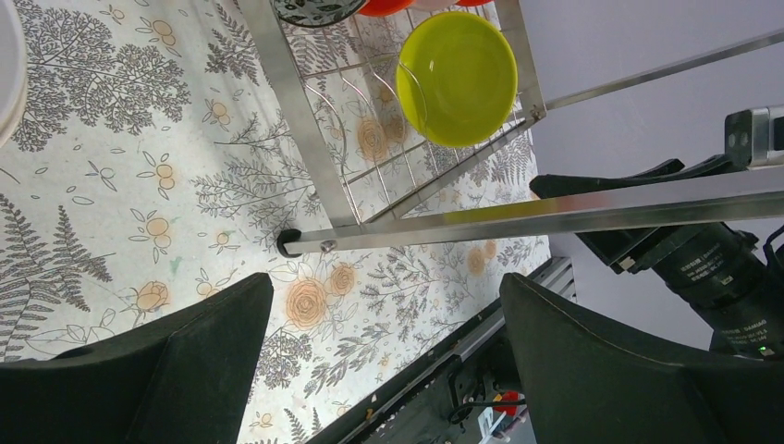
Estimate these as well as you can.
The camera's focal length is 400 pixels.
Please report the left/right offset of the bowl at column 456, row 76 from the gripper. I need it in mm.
Close to 58 mm to the right.

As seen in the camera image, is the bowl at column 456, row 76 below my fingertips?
No.

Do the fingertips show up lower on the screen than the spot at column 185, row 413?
No.

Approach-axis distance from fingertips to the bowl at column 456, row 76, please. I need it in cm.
Roughly 25.2 cm.

